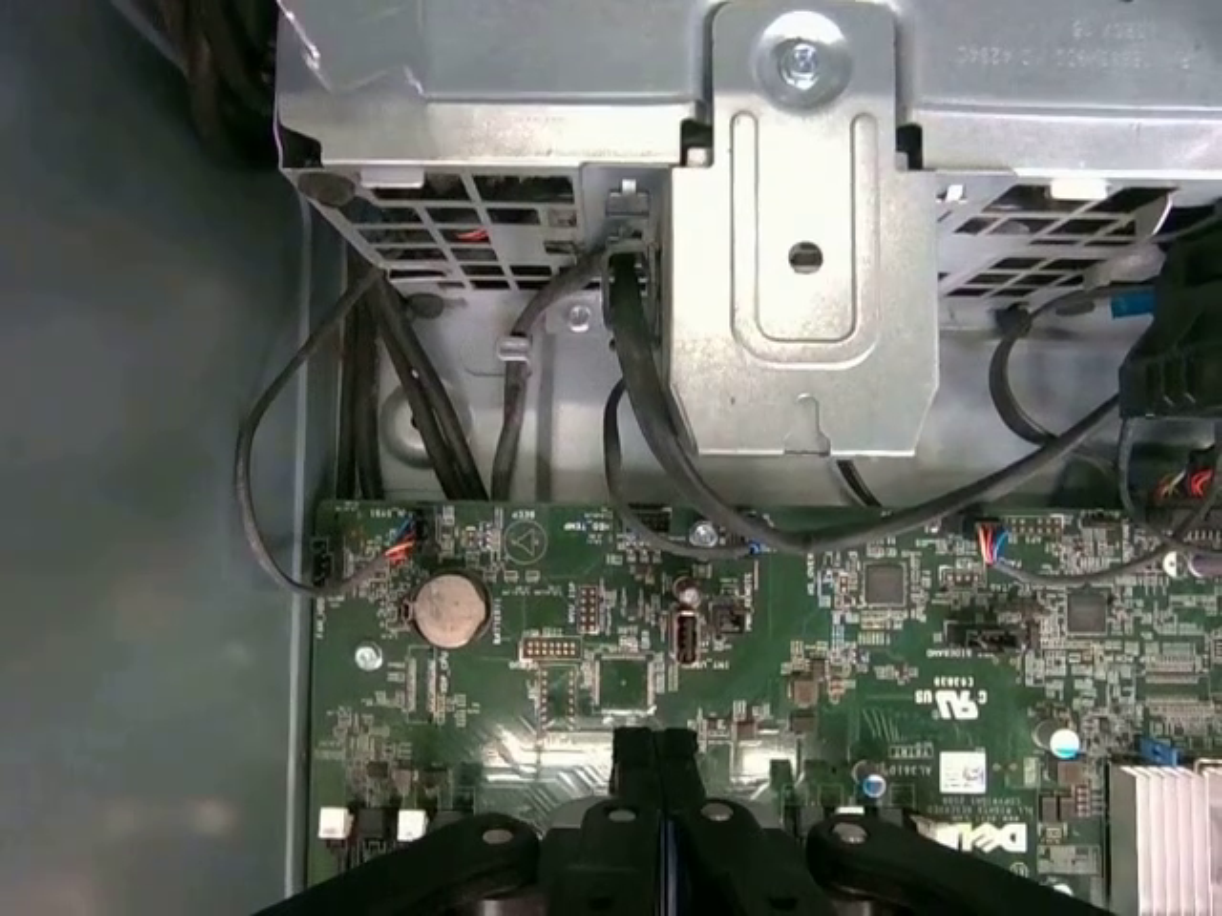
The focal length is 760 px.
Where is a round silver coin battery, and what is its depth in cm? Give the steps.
Pixel: (451, 607)
Edge pixels: (423, 637), (479, 582)
Apparent size = sqrt((479 - 423)^2 + (637 - 582)^2) = 78 px
Physical size: about 2.2 cm
Depth = focal length * physical size / apparent size = 760 * 2.2 / 78 = 21.4 cm
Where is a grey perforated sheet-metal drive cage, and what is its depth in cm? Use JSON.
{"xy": [802, 247], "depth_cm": 13.8}
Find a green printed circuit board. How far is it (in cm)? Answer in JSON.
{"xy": [802, 647], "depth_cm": 21.4}
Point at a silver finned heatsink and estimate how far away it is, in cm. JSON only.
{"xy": [1167, 842], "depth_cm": 20.3}
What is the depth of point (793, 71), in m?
0.137
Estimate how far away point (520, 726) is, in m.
0.213
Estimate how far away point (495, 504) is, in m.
0.216
